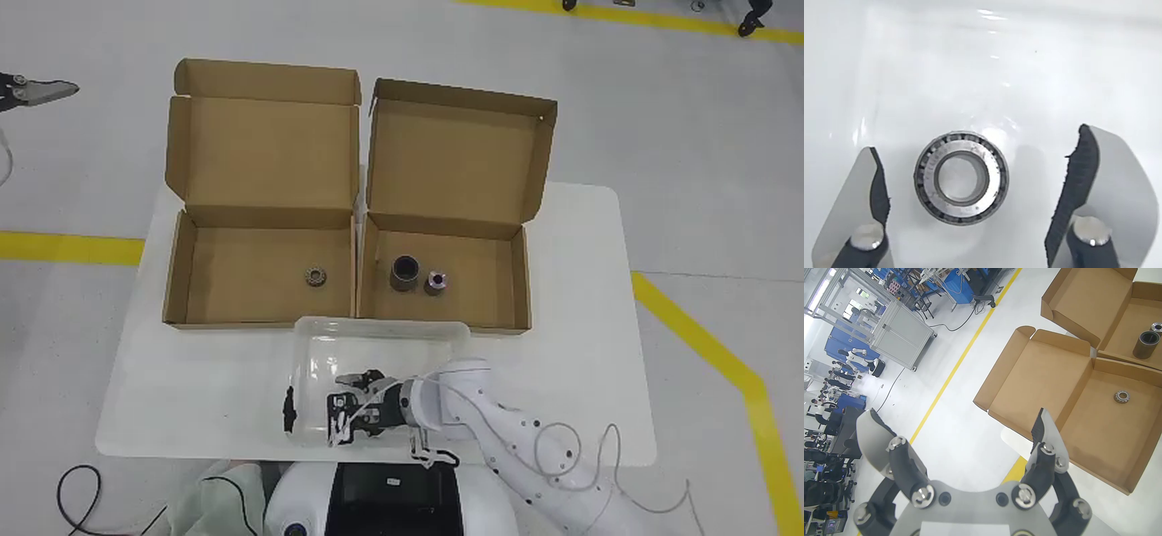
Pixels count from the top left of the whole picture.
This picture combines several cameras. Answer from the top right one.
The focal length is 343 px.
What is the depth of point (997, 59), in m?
0.155
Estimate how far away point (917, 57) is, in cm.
15.3
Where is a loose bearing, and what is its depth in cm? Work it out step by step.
Location: (962, 177)
Opposite edges: (914, 178), (1008, 178)
Size in pixels = 1008 - 914 = 94 px
Actual size: about 3.9 cm
Distance = focal length * actual size / size in pixels = 343 * 3.9 / 94 = 14.2 cm
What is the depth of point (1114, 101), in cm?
15.6
